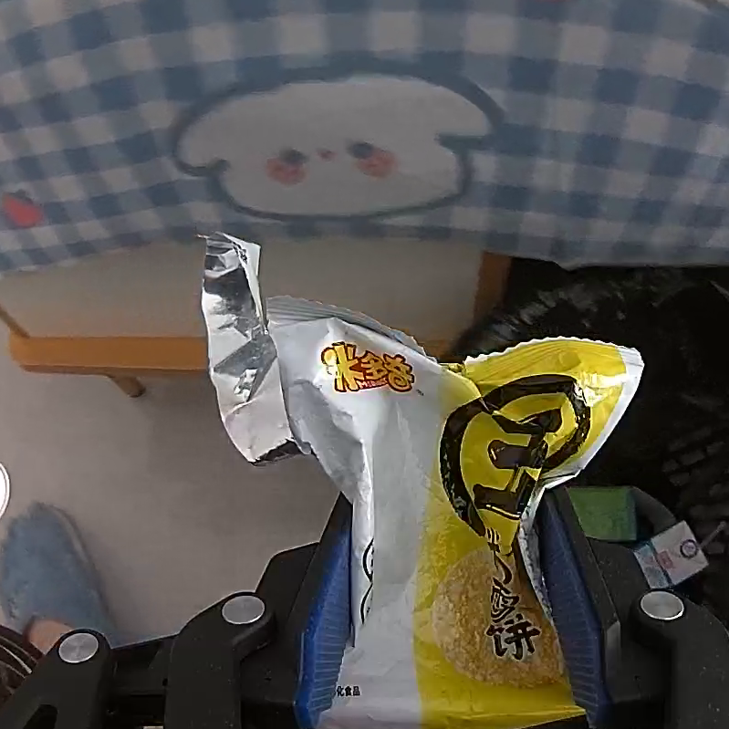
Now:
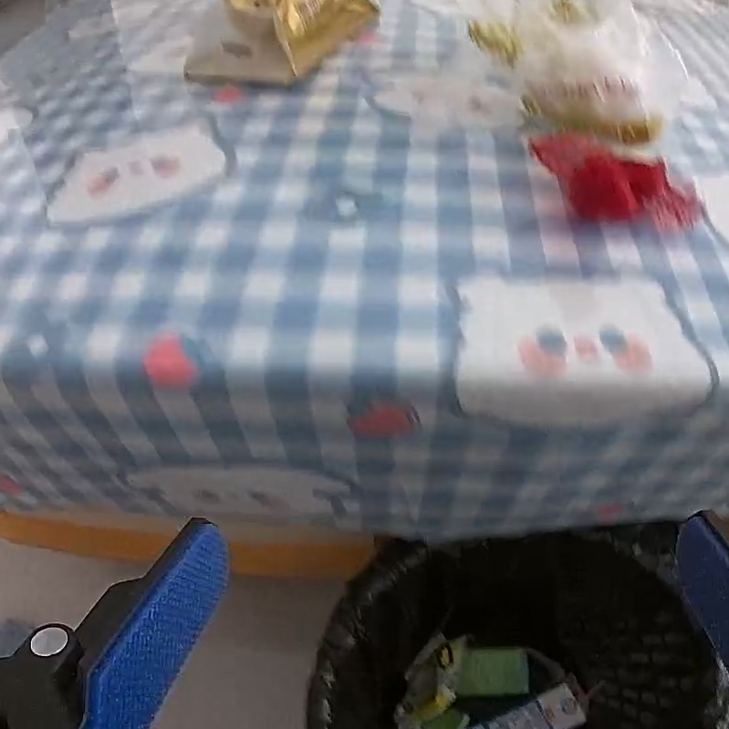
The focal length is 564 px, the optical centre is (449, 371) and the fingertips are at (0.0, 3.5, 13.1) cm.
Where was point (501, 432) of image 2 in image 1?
[696, 6]
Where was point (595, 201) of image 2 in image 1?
out of view
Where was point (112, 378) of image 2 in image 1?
out of view
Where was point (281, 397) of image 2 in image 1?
out of view
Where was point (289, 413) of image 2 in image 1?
out of view
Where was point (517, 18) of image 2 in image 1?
out of view
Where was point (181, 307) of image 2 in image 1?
out of view
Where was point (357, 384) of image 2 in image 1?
out of view
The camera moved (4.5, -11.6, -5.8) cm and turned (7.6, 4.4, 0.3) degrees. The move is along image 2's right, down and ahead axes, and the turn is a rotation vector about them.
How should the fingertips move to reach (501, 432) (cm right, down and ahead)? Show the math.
Match in image 1: (696, 6)
Lens distortion: too large to triangulate
Depth by eye: about 21.3 cm
Right of the camera = (x - centre x) * depth / focal length = (501 - 449) * 21.3 / 564 = 2.0 cm
Down from the camera = (y - centre y) * depth / focal length = (432 - 371) * 21.3 / 564 = 2.3 cm
From the fingertips = (right, down, depth) - fingertips = (2.0, 2.3, 21.3) - (0.0, 3.5, 13.1) = (2.0, -1.2, 8.2) cm
Between the fingers? no
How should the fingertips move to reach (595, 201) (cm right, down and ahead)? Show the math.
Match in image 1: out of view, so can't triangulate
Depth by eye: about 22.0 cm
Right of the camera: about 6.0 cm
Down from the camera: about -7.0 cm
From the fingertips = (right, down, depth) - fingertips = (6.0, -7.0, 22.0) - (0.0, 3.5, 13.1) = (6.0, -10.5, 8.9) cm
Between the fingers? no
